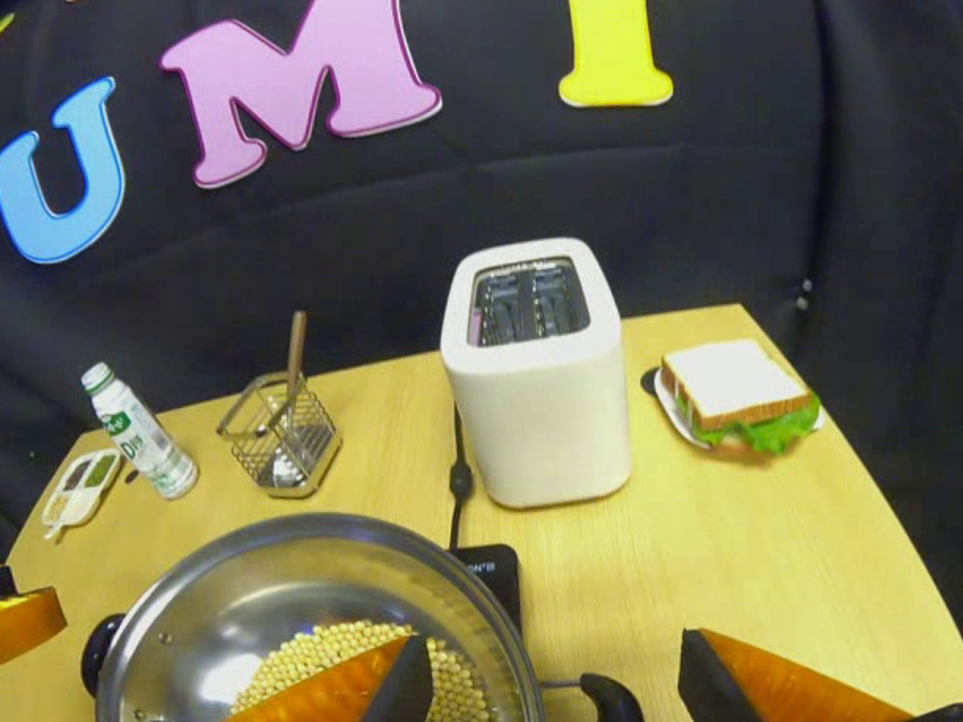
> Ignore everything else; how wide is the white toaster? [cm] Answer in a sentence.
I'd estimate 11.5 cm.
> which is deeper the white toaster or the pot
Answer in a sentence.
The white toaster, it's more distant.
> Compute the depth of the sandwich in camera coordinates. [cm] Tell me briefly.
Depth: 39.3 cm.
